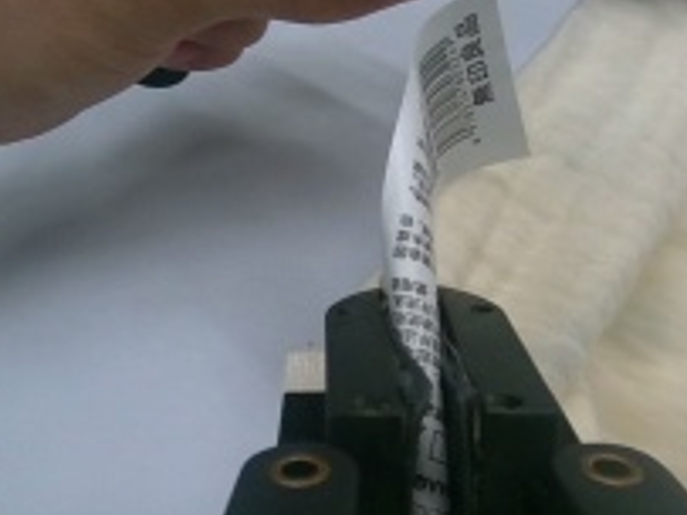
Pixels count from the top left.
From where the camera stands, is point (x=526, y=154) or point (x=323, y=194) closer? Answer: point (x=526, y=154)
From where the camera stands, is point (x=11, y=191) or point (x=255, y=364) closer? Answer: point (x=255, y=364)
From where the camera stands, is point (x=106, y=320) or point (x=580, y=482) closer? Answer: point (x=580, y=482)
